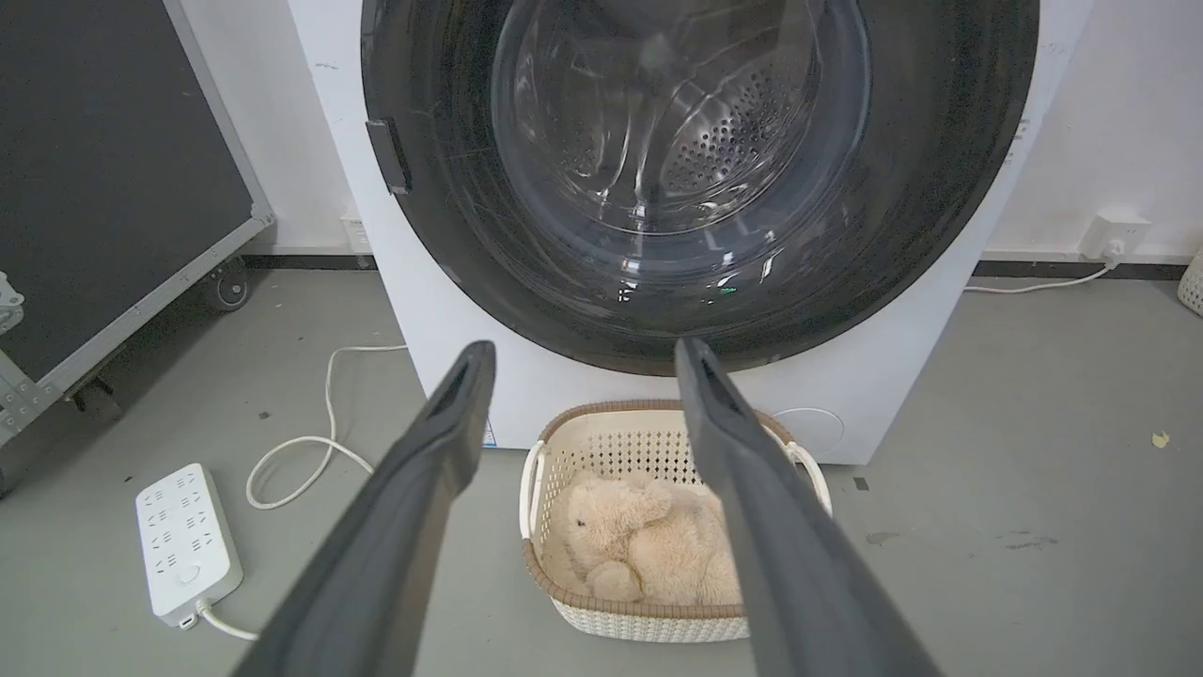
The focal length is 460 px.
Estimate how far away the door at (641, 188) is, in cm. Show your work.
Actual size: about 47.6 cm
Opposite edges: (395, 188), (988, 188)
Size in the image = 988 - 395 = 593 px
Depth = focal length * actual size / size in the image = 460 * 47.6 / 593 = 36.9 cm
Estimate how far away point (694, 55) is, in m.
0.38
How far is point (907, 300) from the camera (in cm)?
46.0
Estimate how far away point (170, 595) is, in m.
0.54
